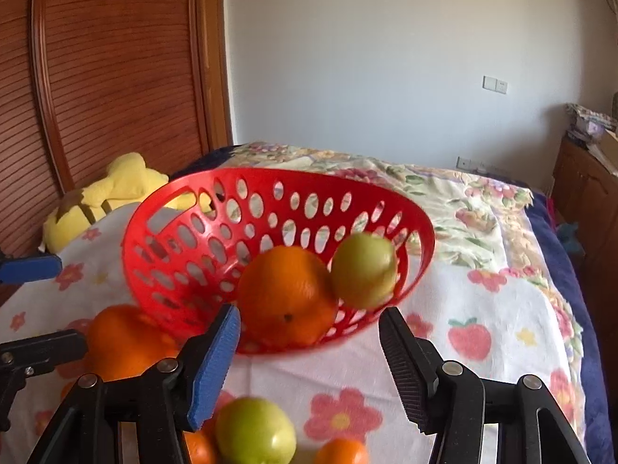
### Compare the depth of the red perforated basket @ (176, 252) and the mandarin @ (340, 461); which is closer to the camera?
the mandarin

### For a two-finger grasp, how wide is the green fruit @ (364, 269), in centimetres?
4.6 centimetres

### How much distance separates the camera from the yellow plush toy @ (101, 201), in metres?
0.564 metres

